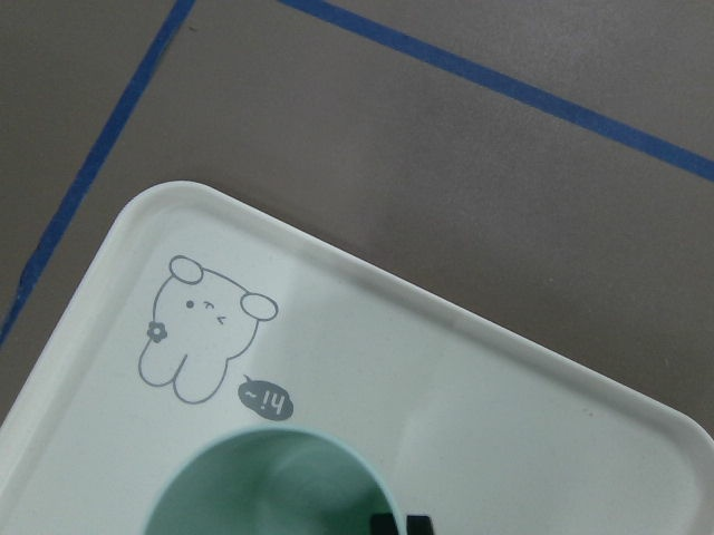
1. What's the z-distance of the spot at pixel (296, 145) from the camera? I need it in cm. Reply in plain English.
The distance from the camera to the spot at pixel (296, 145) is 26.8 cm.
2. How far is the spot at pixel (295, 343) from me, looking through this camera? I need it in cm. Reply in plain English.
The depth of the spot at pixel (295, 343) is 25.0 cm.
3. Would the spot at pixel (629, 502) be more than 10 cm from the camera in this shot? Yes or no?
Yes
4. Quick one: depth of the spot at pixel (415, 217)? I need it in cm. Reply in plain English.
Looking through the camera, the spot at pixel (415, 217) is about 26.0 cm away.
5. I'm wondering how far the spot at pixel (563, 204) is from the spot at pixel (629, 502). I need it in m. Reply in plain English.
distance from the spot at pixel (629, 502) to the spot at pixel (563, 204) is roughly 0.142 m
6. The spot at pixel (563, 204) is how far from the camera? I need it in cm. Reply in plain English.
The range from the camera to the spot at pixel (563, 204) is 25.7 cm.
